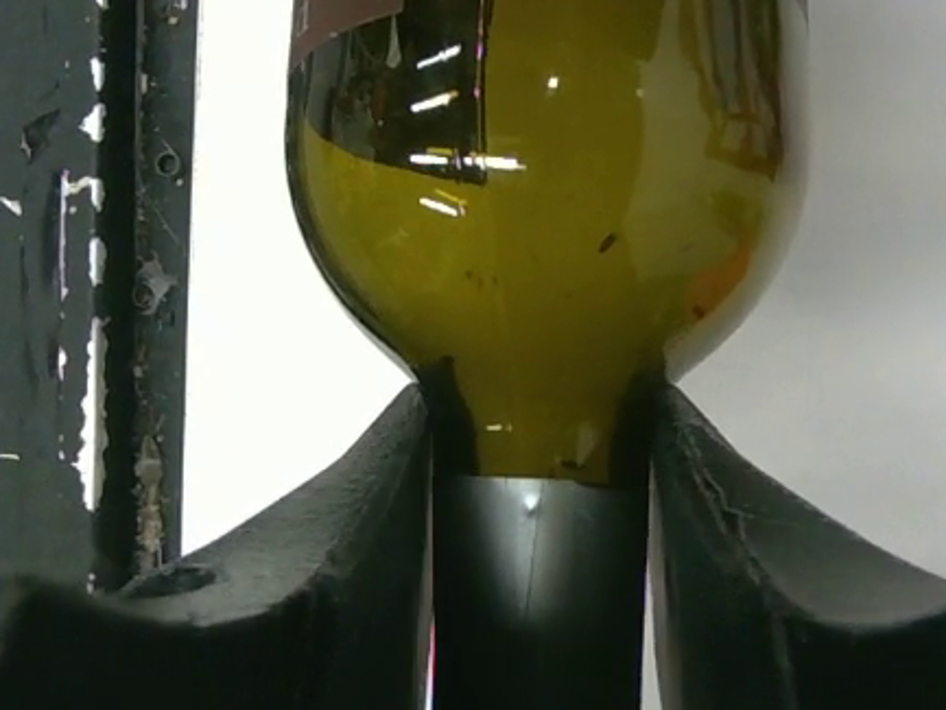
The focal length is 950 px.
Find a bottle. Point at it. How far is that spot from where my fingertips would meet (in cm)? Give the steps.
Where the fingertips would meet: at (544, 403), depth ~ 15.0 cm
Bottle: at (549, 64), depth ~ 11.0 cm
Ahead = object depth - fingertip depth = 11.0 - 15.0 = -4.0 cm
Right of the fingertips ~ 0.1 cm
Down from the fingertips ~ -4.4 cm
Straight-line distance = sqrt(ahead**2 + right**2 + down**2) = sqrt((-4.0)**2 + 0.1**2 + (-4.4)**2) = 5.9 cm
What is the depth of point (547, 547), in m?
0.115
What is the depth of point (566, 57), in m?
0.110
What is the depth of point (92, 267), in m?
0.233
